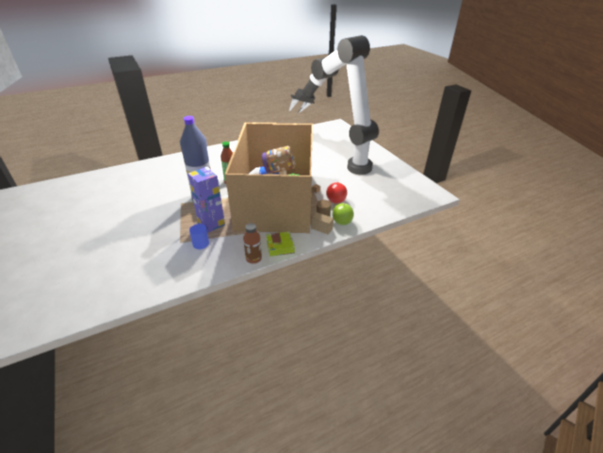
The jar at (278, 159) lies at roughly 1.20 m from the camera.
The distance from the jar at (278, 159) to the spot at pixel (237, 164) is 0.16 m.
The distance between the lens and the bottle at (252, 244) is 1.07 m.
Between the cylinder at (199, 236) and the spot at pixel (229, 429), the one more in the foreground is the cylinder at (199, 236).
From the viewpoint of this photo, the box at (207, 198) is 1.16 m away.
The spot at pixel (278, 196) appears at a camera distance of 1.15 m.
Relative to the camera, the spot at pixel (321, 202) sits at a depth of 1.28 m.
